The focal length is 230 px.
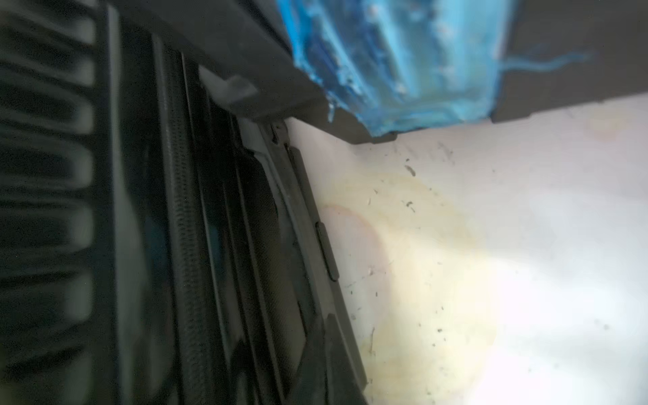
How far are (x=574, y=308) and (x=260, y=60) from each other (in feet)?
0.558

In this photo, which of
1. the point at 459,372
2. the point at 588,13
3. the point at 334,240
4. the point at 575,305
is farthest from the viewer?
the point at 334,240

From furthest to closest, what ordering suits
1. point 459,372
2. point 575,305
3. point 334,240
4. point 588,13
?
point 334,240 > point 459,372 > point 575,305 > point 588,13

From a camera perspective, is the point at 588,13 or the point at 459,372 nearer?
the point at 588,13

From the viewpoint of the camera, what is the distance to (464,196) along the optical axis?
13.7cm

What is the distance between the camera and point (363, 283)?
0.170 meters

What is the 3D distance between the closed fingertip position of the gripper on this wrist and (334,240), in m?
0.093

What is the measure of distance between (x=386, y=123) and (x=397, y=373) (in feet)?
0.505

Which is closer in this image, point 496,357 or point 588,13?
point 588,13

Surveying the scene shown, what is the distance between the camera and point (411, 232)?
6.05 inches

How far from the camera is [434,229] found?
0.478ft

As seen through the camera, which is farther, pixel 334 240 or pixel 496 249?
pixel 334 240

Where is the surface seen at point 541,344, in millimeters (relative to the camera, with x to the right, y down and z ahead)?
(112, 69, 115)

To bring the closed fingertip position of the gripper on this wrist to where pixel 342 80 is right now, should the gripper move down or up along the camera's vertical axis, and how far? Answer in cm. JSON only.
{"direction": "up", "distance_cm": 8.2}

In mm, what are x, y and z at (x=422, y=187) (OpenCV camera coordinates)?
(68, -7, 151)

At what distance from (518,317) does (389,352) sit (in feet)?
0.258

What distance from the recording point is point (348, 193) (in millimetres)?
182

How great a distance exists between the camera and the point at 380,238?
0.543 feet

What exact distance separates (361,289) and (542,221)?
0.369 feet

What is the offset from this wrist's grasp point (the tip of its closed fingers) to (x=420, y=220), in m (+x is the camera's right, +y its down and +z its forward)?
(0.065, -0.037, 0.056)

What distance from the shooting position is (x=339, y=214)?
0.609ft

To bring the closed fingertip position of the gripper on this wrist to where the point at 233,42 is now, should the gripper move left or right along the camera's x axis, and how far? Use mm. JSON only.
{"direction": "left", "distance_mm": 23}

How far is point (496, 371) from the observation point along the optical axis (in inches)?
4.89

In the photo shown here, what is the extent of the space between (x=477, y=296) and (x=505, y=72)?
11.5 centimetres

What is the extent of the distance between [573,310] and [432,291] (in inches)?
2.43

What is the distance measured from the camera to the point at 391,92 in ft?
0.226

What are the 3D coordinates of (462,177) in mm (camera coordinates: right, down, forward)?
(87, -12, 139)
